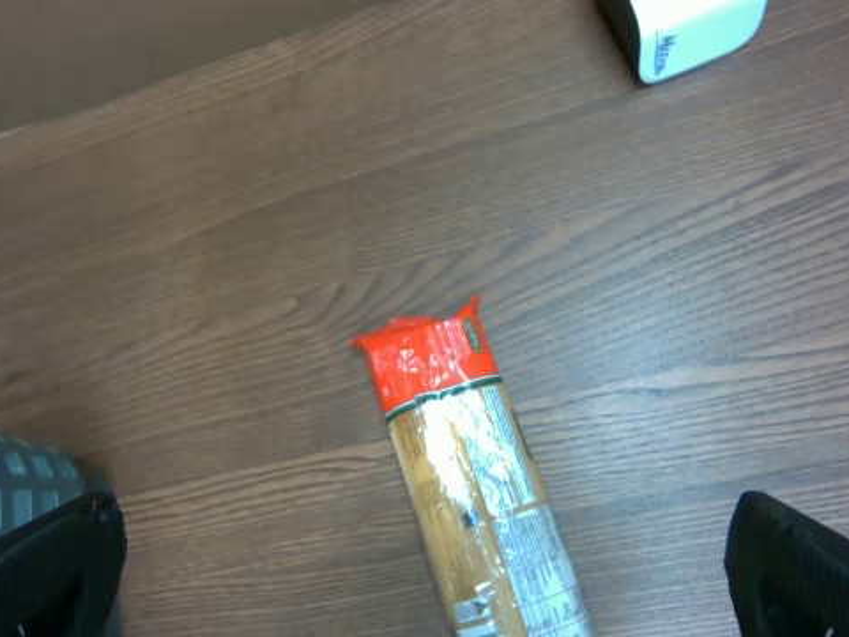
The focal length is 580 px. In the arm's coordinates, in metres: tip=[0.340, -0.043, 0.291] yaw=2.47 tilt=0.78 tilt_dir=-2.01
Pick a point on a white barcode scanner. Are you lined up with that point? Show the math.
White barcode scanner: pixel (674, 34)
Spot straight below the gripper: (508, 506)
Gap right in the picture ≈ 0.124 m
Gap up in the picture ≈ 0.309 m
Picture right, in the arm's axes = (cos(yaw), sin(yaw)) = (cos(2.47), sin(2.47)) = (-0.783, 0.622)
Picture up, in the arm's axes = (-sin(yaw), cos(yaw)) = (-0.622, -0.783)
Move = gap right · picture right + gap up · picture up = 0.124 · (-0.783, 0.622) + 0.309 · (-0.622, -0.783) = (-0.289, -0.165) m
New position = tip + move = (0.340, -0.043) + (-0.289, -0.165) = (0.051, -0.208) m
Length of the move = √((-0.289)² + (-0.165)²) = 0.333 m
Lined up (within 0.02 m)? 0.333 ≥ 0.02, so no
